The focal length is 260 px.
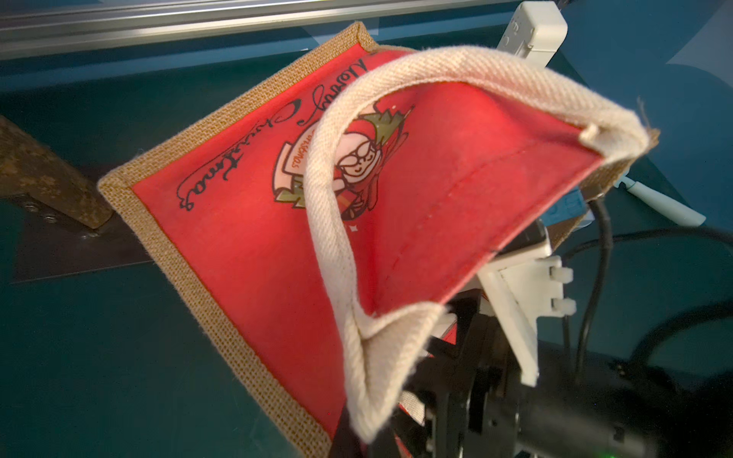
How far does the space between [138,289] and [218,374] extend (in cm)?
13.0

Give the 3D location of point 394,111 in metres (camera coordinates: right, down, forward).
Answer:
(0.016, -0.061, 0.130)

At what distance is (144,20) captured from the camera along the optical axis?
332 mm

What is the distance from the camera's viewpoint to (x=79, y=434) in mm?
239

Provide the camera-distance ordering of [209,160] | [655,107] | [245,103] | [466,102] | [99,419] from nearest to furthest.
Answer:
[466,102]
[209,160]
[245,103]
[99,419]
[655,107]

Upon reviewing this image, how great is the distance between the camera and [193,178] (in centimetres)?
17.6

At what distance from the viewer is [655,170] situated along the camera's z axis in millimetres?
462

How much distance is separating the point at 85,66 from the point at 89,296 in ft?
1.042

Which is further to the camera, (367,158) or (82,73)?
(82,73)

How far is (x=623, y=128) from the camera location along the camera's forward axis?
7.3cm

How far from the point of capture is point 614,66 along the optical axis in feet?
1.608

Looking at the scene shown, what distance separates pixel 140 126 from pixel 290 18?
0.260 meters

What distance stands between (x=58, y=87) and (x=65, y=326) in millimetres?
326

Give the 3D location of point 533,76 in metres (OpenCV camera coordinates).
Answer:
(0.055, -0.049, 0.082)

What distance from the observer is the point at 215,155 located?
0.184 m

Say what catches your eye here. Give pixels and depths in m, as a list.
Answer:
- canvas bag (238, 245): 0.154 m
- cartoon emblem (353, 166): 0.139 m

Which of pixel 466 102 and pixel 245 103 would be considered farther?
pixel 245 103

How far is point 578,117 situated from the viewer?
0.077 metres
